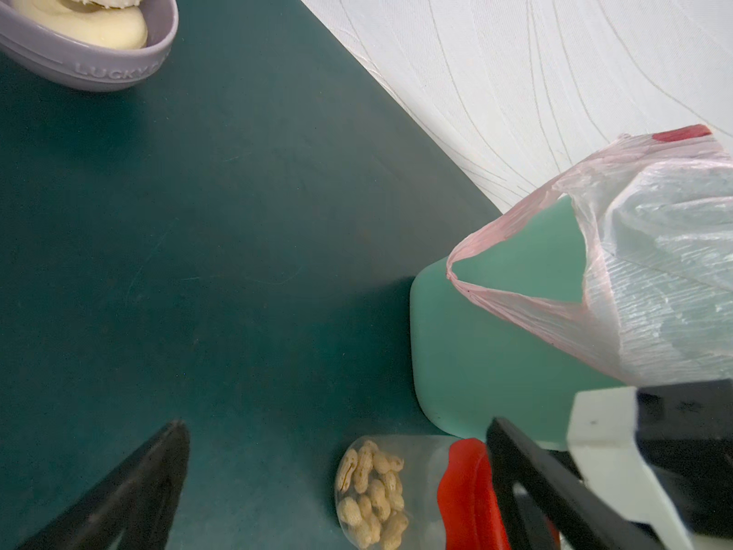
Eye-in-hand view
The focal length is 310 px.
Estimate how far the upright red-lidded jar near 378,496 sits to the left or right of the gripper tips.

Best guess: 0.03 m to the right.

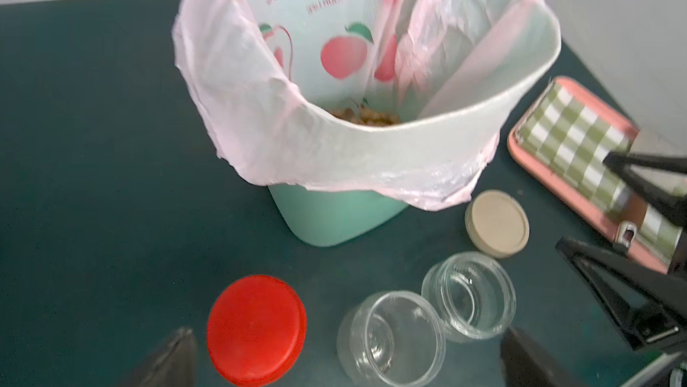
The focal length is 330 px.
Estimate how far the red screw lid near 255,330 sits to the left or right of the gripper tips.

Best guess: 0.06 m to the left.

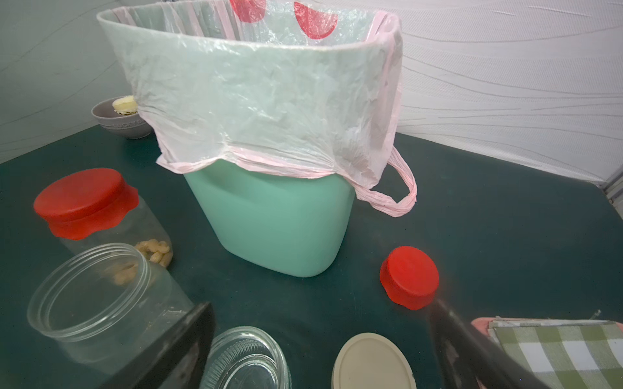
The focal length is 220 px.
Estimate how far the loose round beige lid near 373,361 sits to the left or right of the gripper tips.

Best guess: 0.05 m to the right.

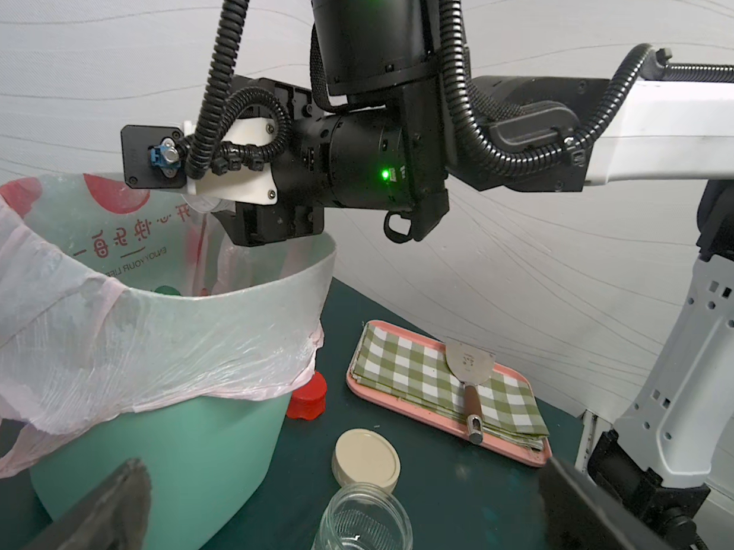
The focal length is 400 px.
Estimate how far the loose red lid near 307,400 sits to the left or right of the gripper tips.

Best guess: 0.04 m to the left.

